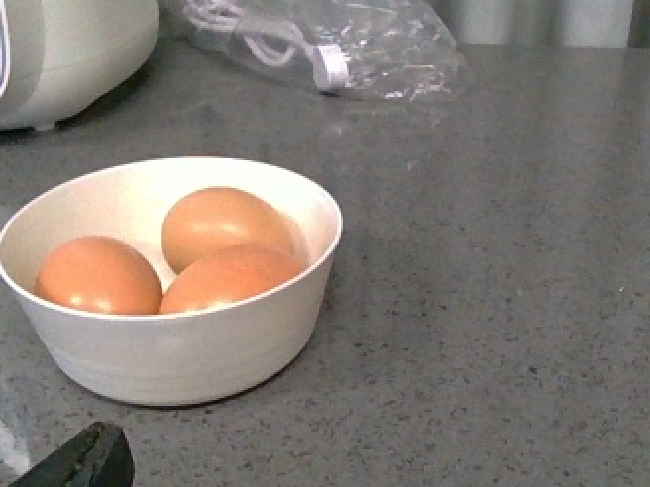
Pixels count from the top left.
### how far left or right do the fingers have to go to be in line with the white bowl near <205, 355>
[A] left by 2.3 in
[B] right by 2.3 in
[A] left by 2.3 in

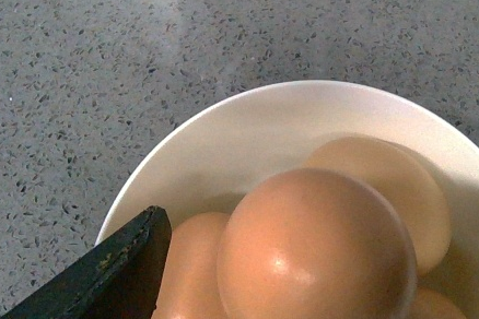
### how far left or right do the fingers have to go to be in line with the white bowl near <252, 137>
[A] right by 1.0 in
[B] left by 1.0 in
[B] left by 1.0 in

